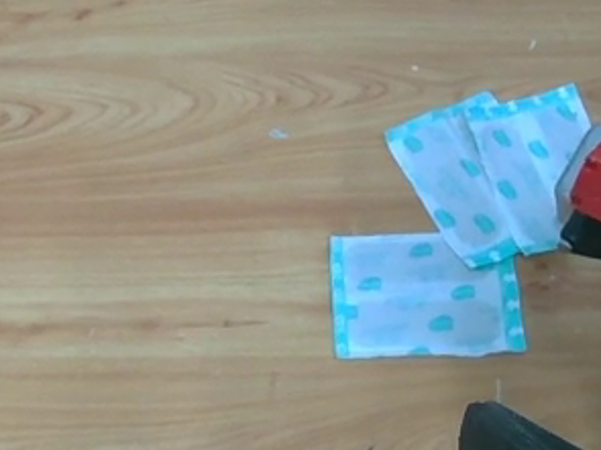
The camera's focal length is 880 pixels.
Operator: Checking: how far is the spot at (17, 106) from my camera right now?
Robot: 47.3 cm
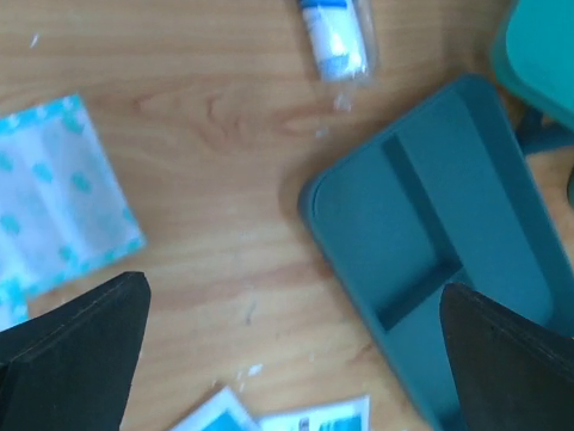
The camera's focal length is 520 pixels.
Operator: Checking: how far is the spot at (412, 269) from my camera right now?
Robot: 34.9 cm
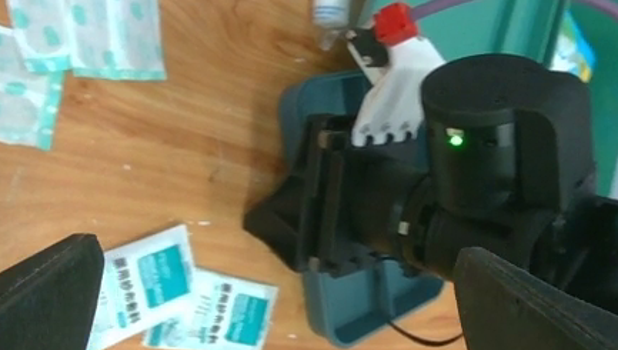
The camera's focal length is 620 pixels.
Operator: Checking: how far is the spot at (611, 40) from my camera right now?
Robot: 62.4 cm
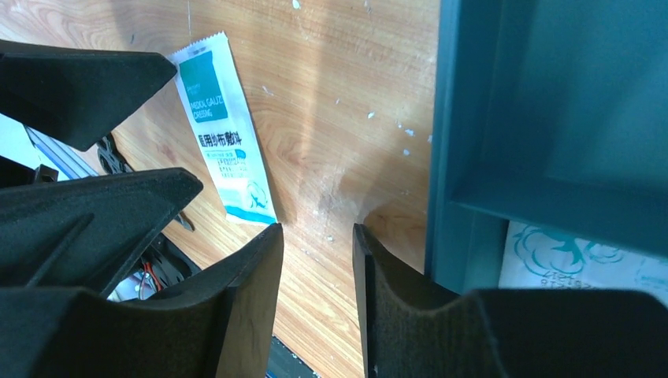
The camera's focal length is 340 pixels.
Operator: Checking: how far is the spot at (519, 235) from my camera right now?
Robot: 10.2 cm
